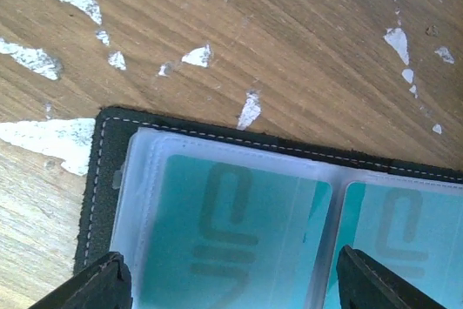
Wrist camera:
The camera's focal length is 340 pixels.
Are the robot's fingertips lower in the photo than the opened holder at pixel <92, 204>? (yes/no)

yes

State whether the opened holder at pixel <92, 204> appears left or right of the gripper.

left

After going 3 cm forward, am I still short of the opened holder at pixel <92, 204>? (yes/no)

no

